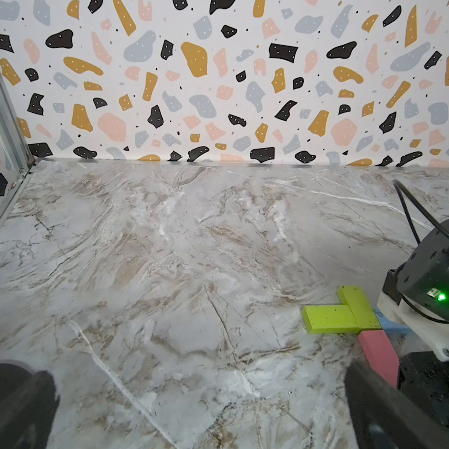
Horizontally, the lime green brick at pixel (352, 296) is offset from the gripper to the right.
The z-distance from the camera to the lime green brick at pixel (352, 296) is 37 centimeters.
